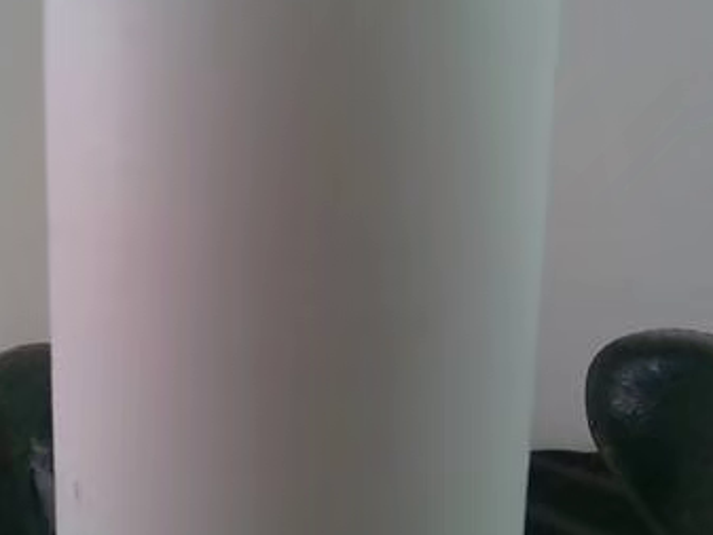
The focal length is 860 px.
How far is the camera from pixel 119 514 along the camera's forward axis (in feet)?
0.201

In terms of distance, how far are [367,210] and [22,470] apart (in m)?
0.041

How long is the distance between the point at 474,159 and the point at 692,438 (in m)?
0.040

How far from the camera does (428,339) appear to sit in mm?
61

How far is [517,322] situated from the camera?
0.069m

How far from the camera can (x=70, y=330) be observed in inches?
2.52

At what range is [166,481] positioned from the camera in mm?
60

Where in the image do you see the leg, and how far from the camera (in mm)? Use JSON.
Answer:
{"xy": [305, 326], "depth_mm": 58}

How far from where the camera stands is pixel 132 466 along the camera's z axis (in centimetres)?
6.1

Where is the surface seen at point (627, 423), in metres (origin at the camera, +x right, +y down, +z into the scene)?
(0.028, 0.016, 0.090)

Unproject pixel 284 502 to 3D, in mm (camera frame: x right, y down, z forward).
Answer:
(-5, 17, 59)

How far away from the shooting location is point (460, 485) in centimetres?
6.4

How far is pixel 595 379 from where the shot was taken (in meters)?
0.098

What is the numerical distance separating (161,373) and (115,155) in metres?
0.016
